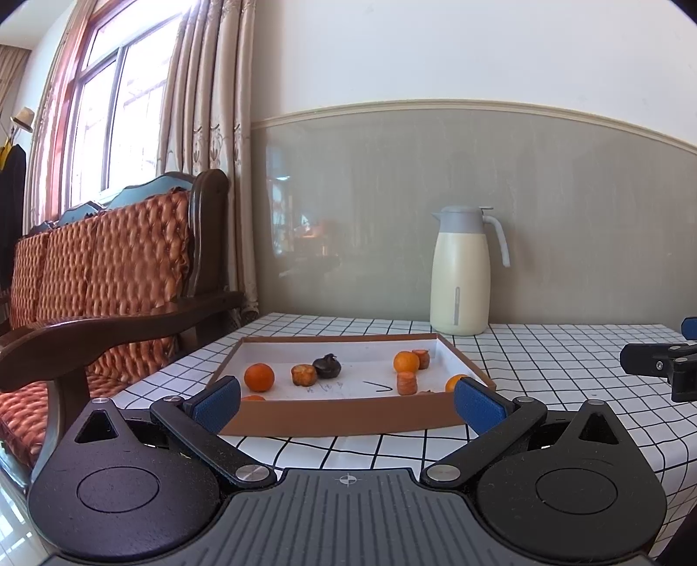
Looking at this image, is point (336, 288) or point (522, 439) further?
point (336, 288)

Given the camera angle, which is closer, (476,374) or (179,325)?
(476,374)

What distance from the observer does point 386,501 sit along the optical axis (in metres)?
0.053

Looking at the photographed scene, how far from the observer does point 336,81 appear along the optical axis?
76.9 centimetres

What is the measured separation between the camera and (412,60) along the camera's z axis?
2.315ft

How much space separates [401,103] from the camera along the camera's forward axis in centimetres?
72.3

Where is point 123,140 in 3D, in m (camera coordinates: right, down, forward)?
(-1.052, -0.752, 1.122)

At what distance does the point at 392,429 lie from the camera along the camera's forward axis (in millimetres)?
331

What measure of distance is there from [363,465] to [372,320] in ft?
1.751

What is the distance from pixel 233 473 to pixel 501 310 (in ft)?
2.648

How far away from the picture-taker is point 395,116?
2.414ft

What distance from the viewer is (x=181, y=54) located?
740 mm

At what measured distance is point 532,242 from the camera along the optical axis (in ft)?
2.323

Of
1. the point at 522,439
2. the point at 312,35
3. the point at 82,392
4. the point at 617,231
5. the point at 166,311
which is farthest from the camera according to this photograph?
the point at 312,35

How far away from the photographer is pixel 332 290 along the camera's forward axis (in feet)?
2.832

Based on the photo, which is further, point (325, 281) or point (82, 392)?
point (325, 281)

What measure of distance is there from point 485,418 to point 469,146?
777 millimetres

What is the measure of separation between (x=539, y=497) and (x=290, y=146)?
3.026 feet

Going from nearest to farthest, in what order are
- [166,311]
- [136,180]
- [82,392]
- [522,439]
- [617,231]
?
[522,439], [82,392], [166,311], [617,231], [136,180]

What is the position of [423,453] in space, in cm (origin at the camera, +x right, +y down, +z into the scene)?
(7.4, 15.1, 29.4)

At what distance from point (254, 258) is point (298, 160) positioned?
29.8 cm

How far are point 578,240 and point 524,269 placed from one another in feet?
0.577

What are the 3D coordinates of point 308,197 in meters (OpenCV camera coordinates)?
(-0.106, -0.273, 0.834)
